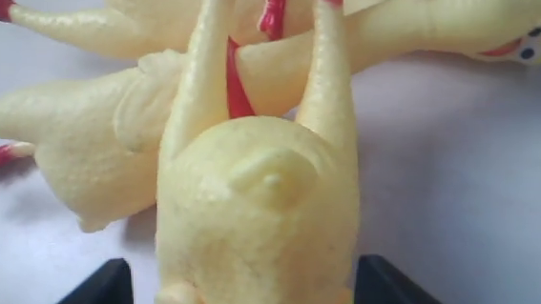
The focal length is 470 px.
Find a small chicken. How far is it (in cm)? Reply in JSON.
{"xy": [259, 193], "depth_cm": 14.8}
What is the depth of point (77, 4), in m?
0.39
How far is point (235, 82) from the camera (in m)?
0.22
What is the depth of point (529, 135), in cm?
24.3
